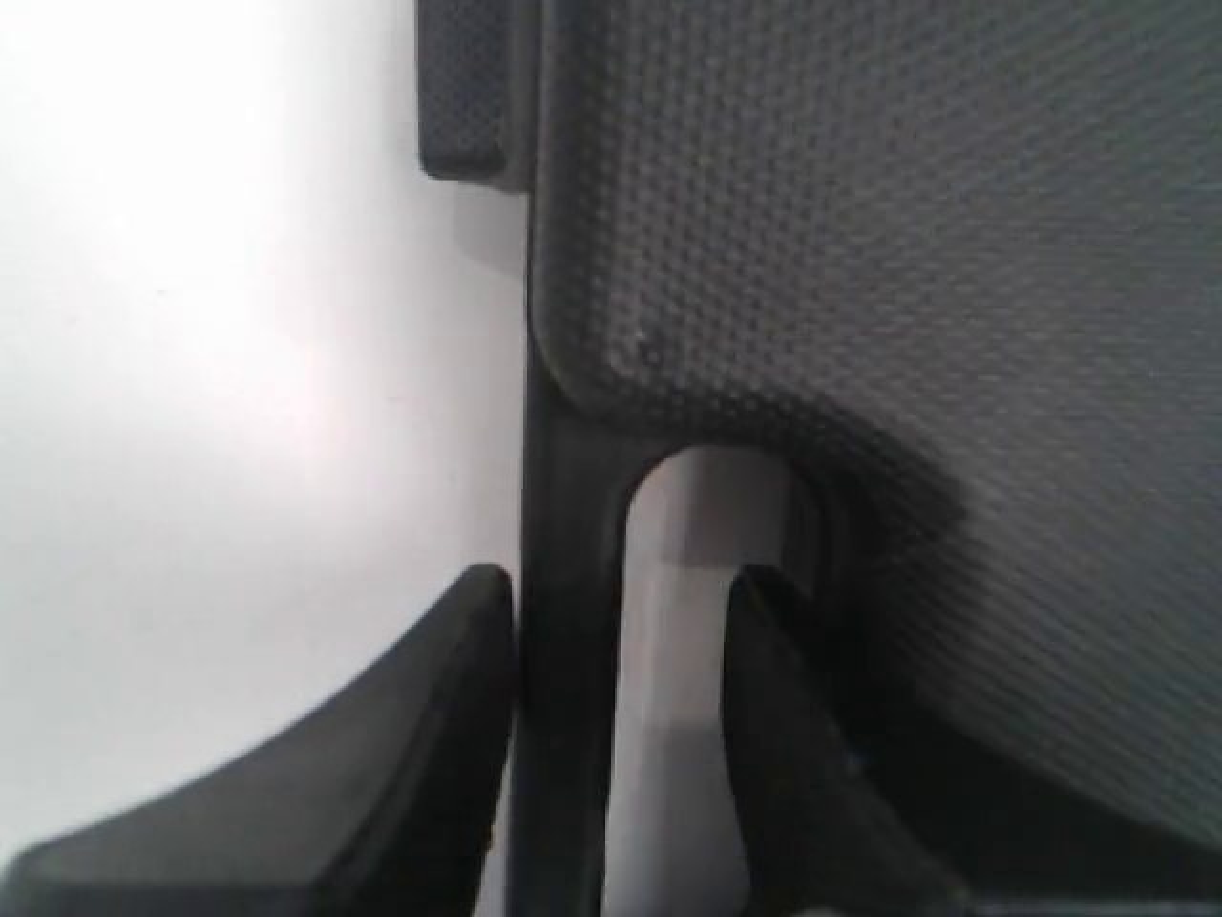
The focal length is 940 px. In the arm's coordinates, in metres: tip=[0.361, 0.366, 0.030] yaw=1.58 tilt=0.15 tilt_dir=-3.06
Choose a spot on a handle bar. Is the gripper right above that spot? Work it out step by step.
Handle bar: pixel (568, 650)
Spot straight below the gripper: (621, 685)
Error right in the picture: about -0.007 m
Error up in the picture: about 0.006 m
Picture right, in the arm's axes = (cos(yaw), sin(yaw)) = (cos(1.58), sin(1.58)) = (-0.009, 1.000)
Picture up, in the arm's axes = (-sin(yaw), cos(yaw)) = (-1.000, -0.009)
Move = error right * picture right + error up * picture up = -0.007 * (-0.009, 1.000) + 0.006 * (-1.000, -0.009) = (-0.006, -0.007) m
Target = tip + move = (0.361, 0.366) + (-0.006, -0.007) = (0.355, 0.359) m
Distance to move = sqrt((-0.006)^2 + (-0.007)^2) = 0.009 m
Lined up (within 0.02 m)? 0.009 < 0.02, so yes
